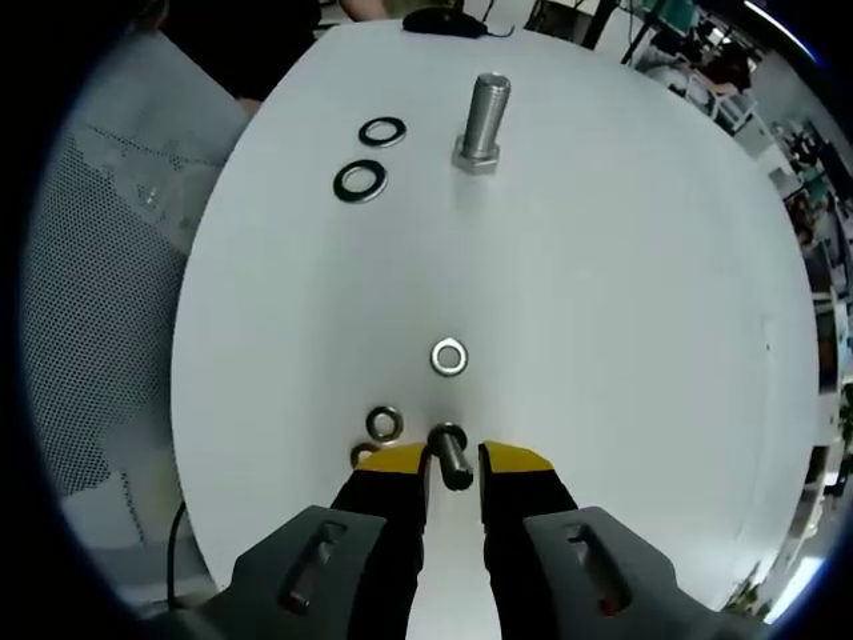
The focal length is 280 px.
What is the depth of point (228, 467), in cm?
12.2
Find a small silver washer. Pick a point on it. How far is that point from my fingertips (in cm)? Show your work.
Where the fingertips would meet: pixel (464, 435), depth ≈ 12.8 cm
Small silver washer: pixel (448, 343), depth ≈ 14.5 cm
Ahead = object depth − fingertip depth = 14.5 − 12.8 = 1.7 cm
Right of the fingertips ≈ -0.7 cm
Down from the fingertips ≈ -4.4 cm
Straight-line distance = √(ahead² + right² + down²) = √(1.7² + (-0.7)² + (-4.4)²) = 4.8 cm
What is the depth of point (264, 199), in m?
0.157
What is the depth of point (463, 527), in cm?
12.6
